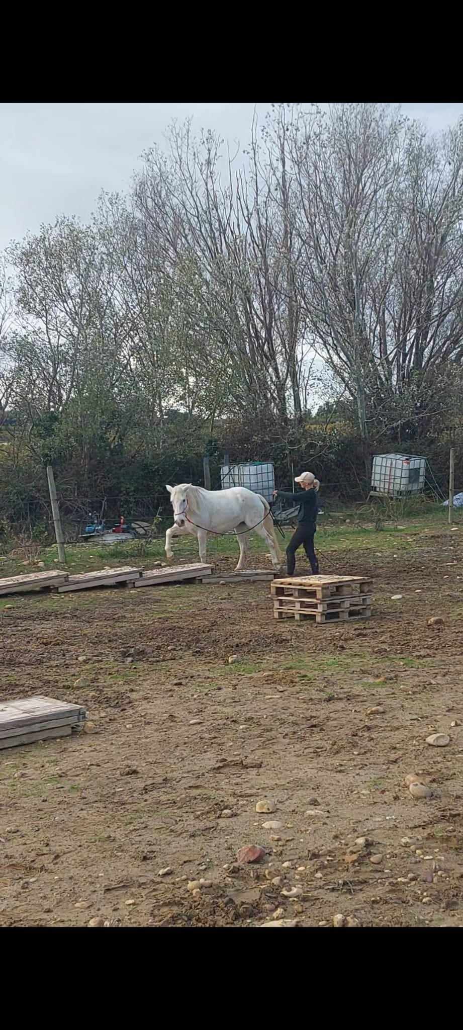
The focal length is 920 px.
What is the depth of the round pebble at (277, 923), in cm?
367.4
